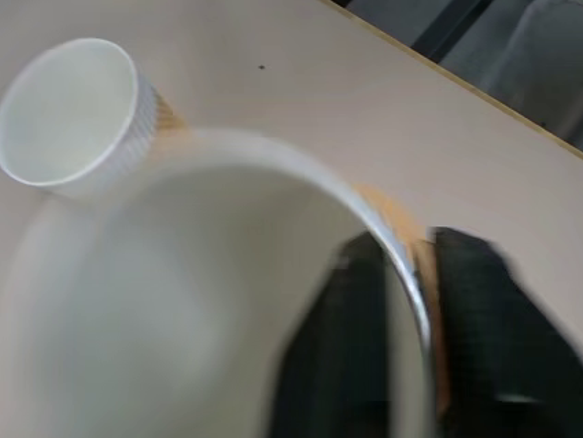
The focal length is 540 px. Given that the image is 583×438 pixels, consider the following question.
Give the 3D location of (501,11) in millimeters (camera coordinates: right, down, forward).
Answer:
(409, -406, 1006)

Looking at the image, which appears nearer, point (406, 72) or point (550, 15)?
point (406, 72)

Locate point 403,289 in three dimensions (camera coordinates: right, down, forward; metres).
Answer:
(0.016, 0.010, 0.077)

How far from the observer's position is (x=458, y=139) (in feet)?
0.85

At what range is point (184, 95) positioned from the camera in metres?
0.32

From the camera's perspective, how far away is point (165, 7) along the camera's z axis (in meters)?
0.35

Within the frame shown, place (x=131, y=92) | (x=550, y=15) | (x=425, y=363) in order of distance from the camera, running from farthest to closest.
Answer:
(x=550, y=15) → (x=131, y=92) → (x=425, y=363)

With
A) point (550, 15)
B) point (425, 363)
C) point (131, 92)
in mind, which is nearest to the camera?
point (425, 363)

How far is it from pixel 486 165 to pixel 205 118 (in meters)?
0.16

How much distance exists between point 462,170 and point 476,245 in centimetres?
18.4

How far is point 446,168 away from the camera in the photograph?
0.26m

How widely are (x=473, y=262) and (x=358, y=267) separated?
0.02 metres

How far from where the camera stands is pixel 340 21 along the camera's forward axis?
0.995 ft

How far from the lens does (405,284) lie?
7.8 cm

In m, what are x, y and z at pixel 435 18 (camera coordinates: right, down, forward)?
(0.285, -0.399, 1.039)

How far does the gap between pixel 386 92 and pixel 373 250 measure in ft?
0.71

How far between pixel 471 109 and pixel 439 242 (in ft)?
0.66

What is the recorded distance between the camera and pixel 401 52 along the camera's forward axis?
28.5 cm

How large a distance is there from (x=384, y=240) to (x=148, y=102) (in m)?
0.20

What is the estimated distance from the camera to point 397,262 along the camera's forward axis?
0.08 metres

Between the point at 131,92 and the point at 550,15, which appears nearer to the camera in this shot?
the point at 131,92

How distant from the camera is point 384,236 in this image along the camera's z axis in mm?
82
